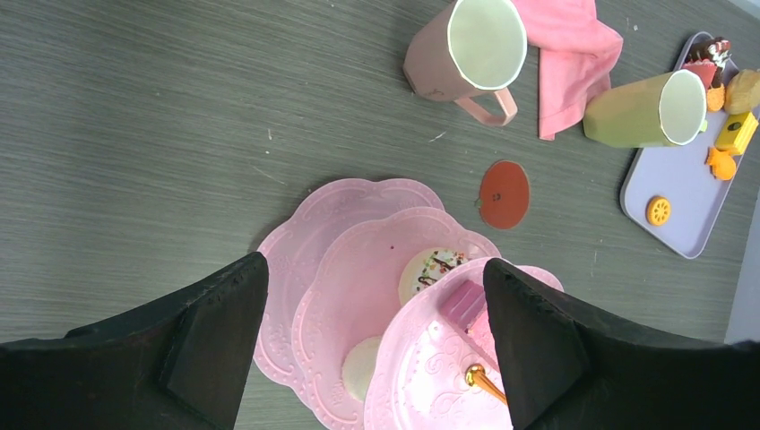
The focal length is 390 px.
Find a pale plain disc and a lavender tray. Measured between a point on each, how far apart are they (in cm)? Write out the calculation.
Pale plain disc: pixel (358, 363), depth ≈ 31.0 cm
Lavender tray: pixel (669, 237), depth ≈ 61.3 cm
Difference in the image plane ≈ 48.7 cm
Depth difference = 61.3 - 31.0 = 30.3 cm
Straight-line distance = √(difference in the image plane² + depth difference²) = √(48.7² + 30.3²) = 57.4 cm
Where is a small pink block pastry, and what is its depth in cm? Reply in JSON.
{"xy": [462, 304], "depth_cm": 21.2}
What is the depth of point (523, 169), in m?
0.496
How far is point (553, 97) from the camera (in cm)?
49.4
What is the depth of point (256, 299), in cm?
13.5
